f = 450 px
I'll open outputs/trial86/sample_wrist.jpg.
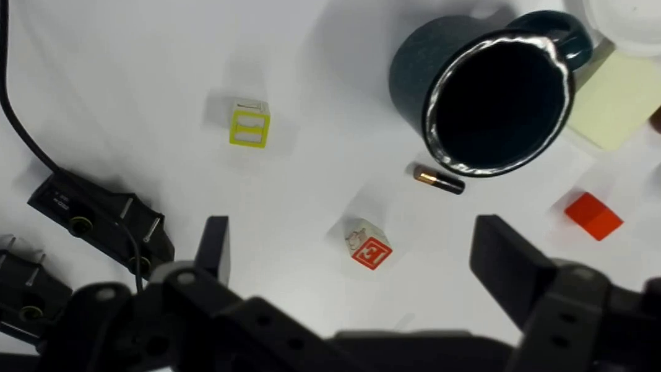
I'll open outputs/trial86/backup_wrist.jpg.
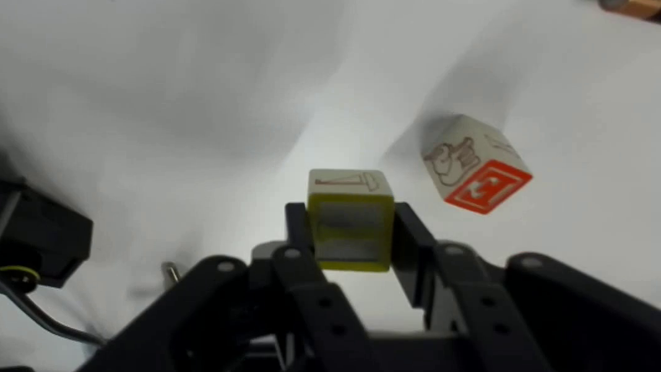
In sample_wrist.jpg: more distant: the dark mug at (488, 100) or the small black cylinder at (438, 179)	The small black cylinder
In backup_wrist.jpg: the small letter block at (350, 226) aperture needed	2.9 cm
